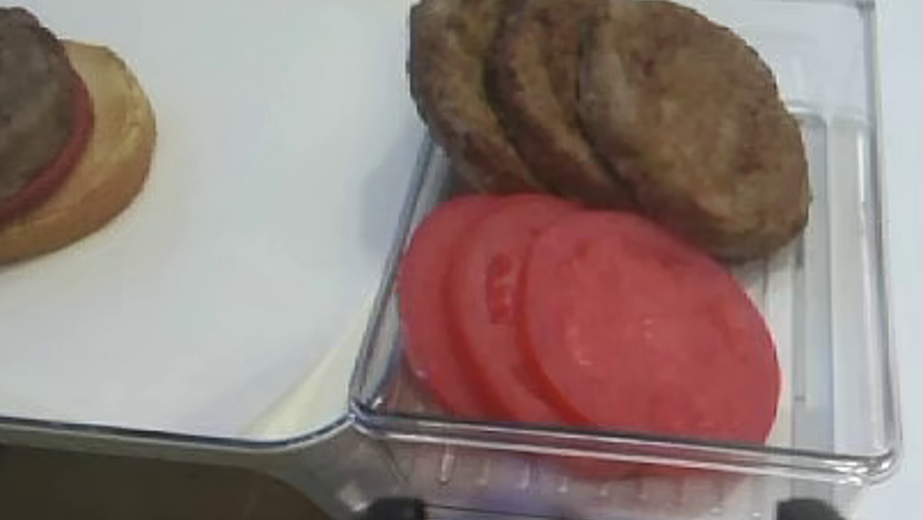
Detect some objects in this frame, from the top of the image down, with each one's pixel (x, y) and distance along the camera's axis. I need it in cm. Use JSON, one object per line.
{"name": "red tomato slice", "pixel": [486, 271], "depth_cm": 29.5}
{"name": "red tomato slice", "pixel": [624, 321], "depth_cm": 30.4}
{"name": "red tomato slice", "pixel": [429, 349], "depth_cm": 28.3}

